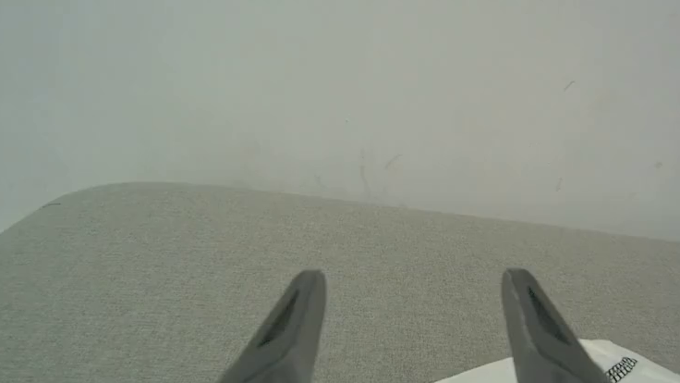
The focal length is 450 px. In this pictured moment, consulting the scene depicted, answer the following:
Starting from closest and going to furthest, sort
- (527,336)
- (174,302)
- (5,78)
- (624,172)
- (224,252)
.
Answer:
(527,336) < (174,302) < (224,252) < (624,172) < (5,78)

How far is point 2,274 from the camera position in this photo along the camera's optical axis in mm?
355

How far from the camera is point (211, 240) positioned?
0.384 meters

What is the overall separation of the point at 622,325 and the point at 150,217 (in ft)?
1.273

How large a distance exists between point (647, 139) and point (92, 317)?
0.600 metres

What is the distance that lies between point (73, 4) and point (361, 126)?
0.344 metres

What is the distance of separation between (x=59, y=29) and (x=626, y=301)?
25.87 inches

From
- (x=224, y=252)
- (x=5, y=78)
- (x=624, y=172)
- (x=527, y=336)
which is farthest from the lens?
(x=5, y=78)

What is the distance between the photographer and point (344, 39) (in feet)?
1.762

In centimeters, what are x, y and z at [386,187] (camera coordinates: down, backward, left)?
(-0.4, -61.5, -6.1)

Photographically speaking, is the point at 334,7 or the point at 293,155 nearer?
the point at 334,7

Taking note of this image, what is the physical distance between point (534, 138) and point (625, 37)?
0.153 m

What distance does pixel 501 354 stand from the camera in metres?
0.261

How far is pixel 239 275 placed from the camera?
1.109 feet

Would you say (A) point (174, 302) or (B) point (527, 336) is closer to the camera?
(B) point (527, 336)

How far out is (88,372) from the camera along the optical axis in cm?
26.4

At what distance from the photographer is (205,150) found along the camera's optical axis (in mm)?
630

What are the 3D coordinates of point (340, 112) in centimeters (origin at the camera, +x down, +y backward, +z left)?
(-9.6, -57.8, -0.1)

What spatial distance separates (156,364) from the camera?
26.7cm

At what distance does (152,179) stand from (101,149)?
7.0 centimetres

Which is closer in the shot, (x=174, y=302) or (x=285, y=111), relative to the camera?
(x=174, y=302)

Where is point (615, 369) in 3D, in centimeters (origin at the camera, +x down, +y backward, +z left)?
(9.8, -22.0, -14.8)

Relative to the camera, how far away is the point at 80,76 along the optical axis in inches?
23.98
